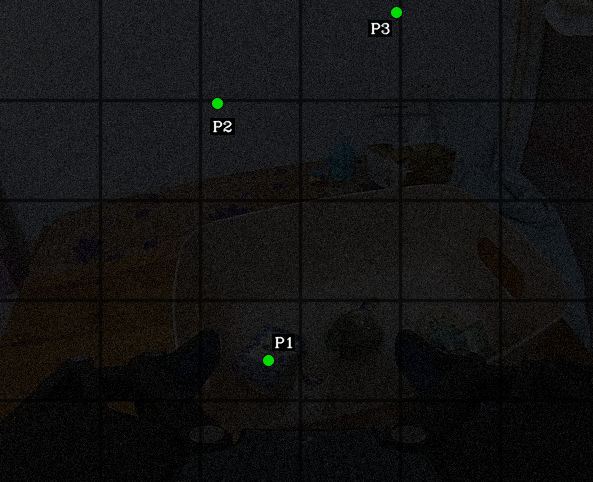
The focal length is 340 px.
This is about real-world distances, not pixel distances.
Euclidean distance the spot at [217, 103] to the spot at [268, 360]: 0.461 meters
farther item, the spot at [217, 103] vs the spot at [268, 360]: the spot at [217, 103]
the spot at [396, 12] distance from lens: 0.529 meters
